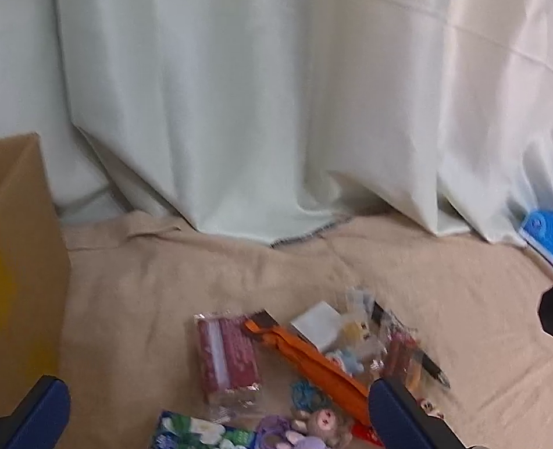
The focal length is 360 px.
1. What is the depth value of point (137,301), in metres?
0.328m
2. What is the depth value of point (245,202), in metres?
0.440m
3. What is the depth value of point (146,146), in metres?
0.337m
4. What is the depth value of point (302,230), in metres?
0.445m
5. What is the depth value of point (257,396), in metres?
0.266m
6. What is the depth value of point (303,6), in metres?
0.326m
